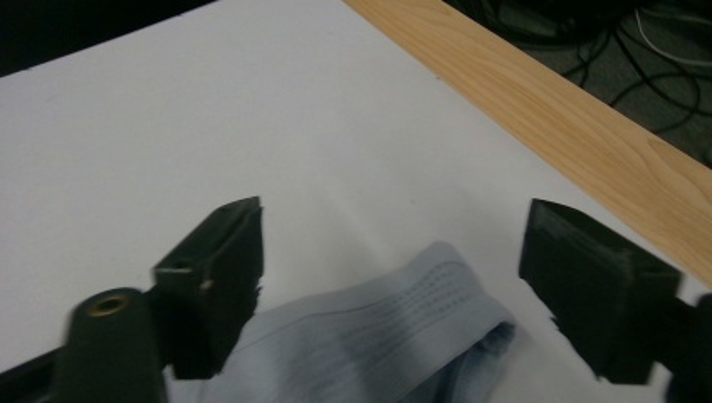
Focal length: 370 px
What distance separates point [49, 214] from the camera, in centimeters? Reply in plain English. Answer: Point [49, 214] sits 21.1 centimeters from the camera.
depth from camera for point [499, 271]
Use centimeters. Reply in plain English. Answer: Along the camera's viewing axis, point [499, 271] is 18.0 centimeters out.
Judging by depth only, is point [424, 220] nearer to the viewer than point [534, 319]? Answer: no
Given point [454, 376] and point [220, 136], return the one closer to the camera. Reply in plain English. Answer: Comparing point [454, 376] with point [220, 136], the nearer to the camera is point [454, 376].
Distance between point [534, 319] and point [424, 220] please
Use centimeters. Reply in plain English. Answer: The straight-line distance between point [534, 319] and point [424, 220] is 7.0 centimeters.
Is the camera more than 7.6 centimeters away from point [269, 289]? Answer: yes
